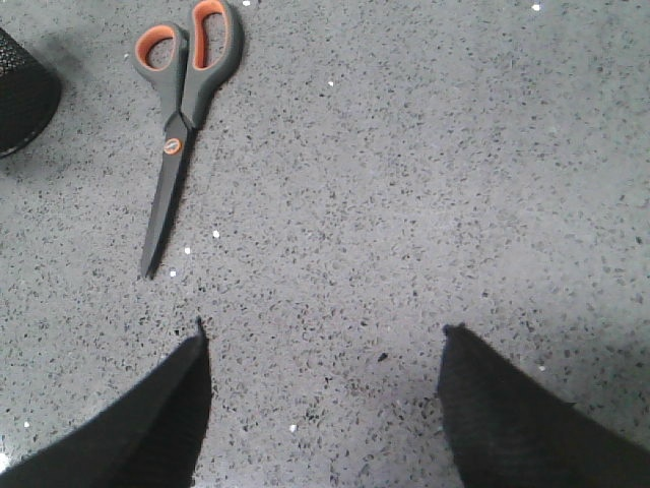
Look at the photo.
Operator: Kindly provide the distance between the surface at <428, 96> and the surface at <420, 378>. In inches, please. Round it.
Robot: 6
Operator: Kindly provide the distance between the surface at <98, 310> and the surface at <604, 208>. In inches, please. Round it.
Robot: 10
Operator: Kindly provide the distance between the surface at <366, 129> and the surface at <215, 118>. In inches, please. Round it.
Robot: 4
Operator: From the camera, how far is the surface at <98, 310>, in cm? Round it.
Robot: 27
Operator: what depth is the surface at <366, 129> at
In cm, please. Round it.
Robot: 27
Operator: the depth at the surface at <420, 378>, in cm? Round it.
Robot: 21
